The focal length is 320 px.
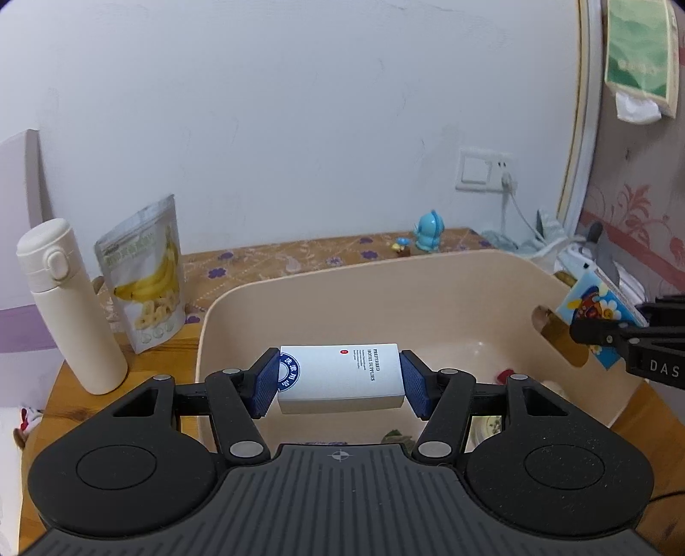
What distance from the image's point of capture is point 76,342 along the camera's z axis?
219 millimetres

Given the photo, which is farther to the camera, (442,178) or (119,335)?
(442,178)

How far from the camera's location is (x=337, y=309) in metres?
0.27

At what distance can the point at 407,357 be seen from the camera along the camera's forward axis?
133mm

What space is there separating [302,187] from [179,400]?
18.96 inches

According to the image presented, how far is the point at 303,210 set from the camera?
1.801 ft

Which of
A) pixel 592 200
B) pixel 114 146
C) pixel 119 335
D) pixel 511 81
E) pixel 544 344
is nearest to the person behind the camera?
pixel 544 344

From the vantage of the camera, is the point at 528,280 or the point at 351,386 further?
the point at 528,280

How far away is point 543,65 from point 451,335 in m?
0.68

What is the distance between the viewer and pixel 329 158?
1.683 ft

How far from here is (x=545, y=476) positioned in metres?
0.04

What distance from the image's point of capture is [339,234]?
593 mm

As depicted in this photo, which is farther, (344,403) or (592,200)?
(592,200)

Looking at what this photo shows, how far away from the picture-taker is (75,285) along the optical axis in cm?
20.8

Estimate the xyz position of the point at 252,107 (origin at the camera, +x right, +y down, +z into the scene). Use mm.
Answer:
(-137, -269, 432)

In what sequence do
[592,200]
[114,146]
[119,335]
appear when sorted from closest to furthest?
[119,335]
[114,146]
[592,200]

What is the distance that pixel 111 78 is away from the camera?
324 mm

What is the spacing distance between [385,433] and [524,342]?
173 millimetres

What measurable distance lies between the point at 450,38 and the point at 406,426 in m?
0.62

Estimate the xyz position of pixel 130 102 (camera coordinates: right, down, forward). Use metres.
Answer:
(-0.328, -0.277, 0.359)

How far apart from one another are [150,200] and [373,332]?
0.42 metres

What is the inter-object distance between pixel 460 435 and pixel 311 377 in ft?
0.26

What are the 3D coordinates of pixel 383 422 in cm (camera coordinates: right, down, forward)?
(3.8, 12.6, 26.4)
